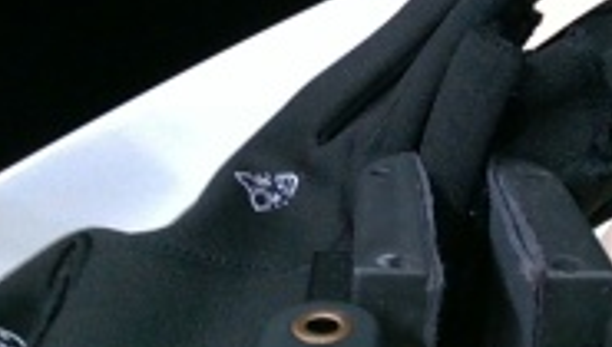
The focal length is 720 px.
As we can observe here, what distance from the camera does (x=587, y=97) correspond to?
11.0cm

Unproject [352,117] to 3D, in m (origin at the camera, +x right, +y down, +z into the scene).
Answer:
(0.010, -0.012, 0.153)

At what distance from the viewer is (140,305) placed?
0.13 m

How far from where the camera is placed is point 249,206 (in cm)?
14.9

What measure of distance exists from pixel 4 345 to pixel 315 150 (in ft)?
0.27

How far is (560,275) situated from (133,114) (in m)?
0.32

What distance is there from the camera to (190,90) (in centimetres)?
36.5

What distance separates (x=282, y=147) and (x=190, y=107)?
8.63 inches

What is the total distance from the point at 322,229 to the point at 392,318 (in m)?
0.07

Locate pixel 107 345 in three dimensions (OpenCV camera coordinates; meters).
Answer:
(-0.032, 0.028, 0.122)

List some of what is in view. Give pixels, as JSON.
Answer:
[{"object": "glove", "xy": [458, 117]}]

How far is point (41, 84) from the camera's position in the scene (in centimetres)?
74.1

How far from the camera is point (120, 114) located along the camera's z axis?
1.180 feet

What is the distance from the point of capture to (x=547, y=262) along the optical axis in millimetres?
70

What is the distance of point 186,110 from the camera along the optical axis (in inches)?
14.60
